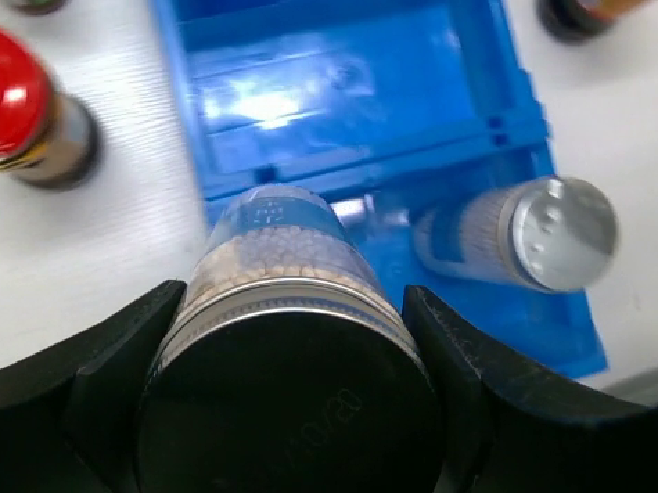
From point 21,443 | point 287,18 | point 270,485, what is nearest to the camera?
point 21,443

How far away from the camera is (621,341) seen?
1.479ft

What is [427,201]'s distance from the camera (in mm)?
418

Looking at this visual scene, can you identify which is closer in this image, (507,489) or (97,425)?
(507,489)

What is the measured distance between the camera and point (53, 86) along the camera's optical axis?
260mm

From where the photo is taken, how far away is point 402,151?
0.983 feet

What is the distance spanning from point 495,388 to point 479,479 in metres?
0.01

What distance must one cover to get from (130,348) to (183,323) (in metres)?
0.01

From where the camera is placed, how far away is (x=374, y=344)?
0.295 feet

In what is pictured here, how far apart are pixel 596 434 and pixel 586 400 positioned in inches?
1.03

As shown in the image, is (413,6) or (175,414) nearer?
(175,414)

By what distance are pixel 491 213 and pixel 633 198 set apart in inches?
9.21

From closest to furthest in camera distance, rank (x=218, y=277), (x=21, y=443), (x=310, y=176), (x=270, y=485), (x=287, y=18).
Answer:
(x=21, y=443)
(x=270, y=485)
(x=218, y=277)
(x=310, y=176)
(x=287, y=18)

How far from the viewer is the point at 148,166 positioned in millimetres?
383

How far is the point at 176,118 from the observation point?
15.22 inches

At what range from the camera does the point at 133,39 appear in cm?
38.1

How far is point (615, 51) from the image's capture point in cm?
45.3

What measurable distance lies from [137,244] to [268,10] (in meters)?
0.20

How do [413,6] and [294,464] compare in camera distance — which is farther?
[413,6]

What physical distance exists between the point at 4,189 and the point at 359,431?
14.27 inches

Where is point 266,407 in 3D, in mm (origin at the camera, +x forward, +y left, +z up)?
(89, 10, -26)

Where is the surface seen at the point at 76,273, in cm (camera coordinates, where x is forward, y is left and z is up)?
(37.3, 17.5, -1.9)

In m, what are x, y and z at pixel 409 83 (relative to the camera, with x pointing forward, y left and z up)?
(0.417, -0.062, 0.125)
